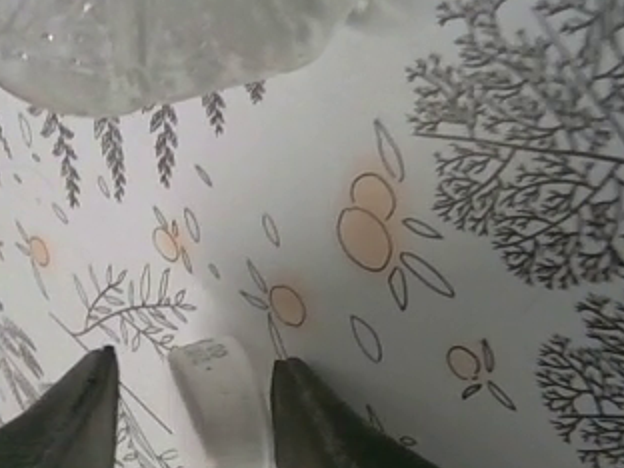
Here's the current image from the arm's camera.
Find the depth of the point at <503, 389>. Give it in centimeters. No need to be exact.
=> Around 12 cm.
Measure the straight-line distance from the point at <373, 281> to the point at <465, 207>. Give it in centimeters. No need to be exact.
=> roughly 2 cm
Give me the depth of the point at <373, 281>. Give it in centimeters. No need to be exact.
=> 13 cm from the camera.
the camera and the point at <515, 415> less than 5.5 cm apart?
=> no
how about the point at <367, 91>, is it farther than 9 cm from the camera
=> yes
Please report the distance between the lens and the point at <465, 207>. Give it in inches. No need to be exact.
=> It's 5 in away.
